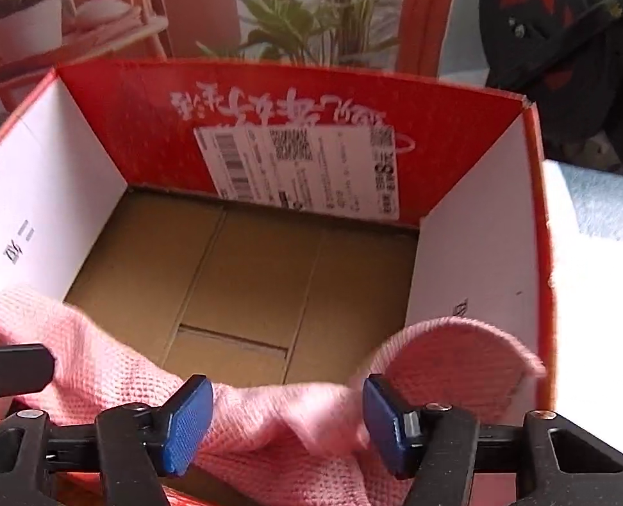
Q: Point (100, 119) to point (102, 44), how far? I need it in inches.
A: 18.3 in
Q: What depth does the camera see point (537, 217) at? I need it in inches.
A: 7.6 in
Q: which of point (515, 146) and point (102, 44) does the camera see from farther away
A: point (102, 44)
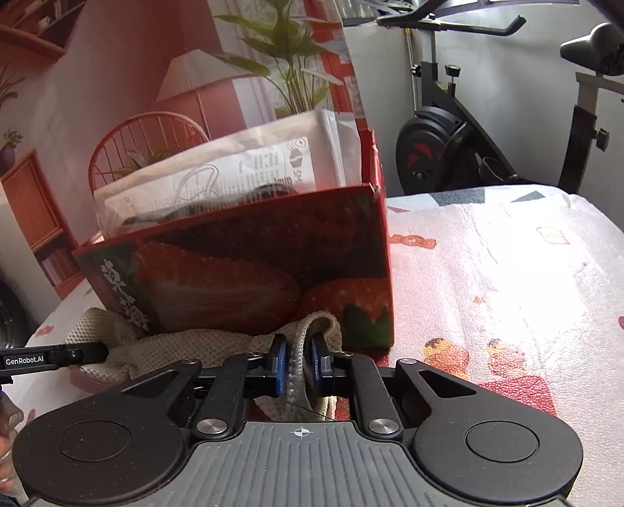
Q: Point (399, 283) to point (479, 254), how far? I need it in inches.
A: 4.1 in
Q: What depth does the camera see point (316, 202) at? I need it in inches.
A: 6.3 in
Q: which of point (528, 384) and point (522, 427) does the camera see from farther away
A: point (528, 384)
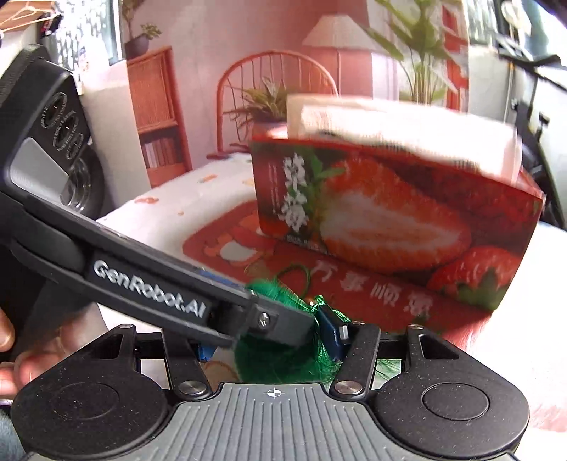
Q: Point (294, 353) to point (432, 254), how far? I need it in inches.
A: 6.9 in
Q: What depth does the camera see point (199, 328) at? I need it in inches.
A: 3.2 in
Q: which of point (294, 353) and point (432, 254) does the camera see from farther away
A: point (432, 254)
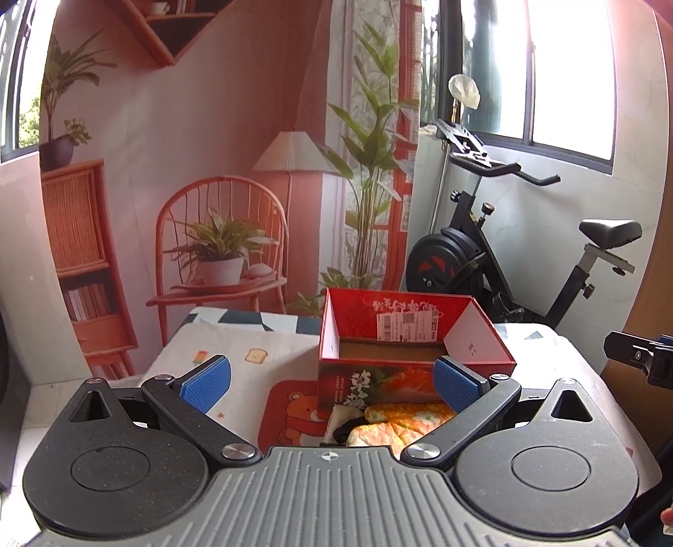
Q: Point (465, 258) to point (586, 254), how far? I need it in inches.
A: 22.0 in
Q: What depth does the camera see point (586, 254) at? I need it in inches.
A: 31.5 in
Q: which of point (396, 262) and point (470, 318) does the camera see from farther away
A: point (396, 262)
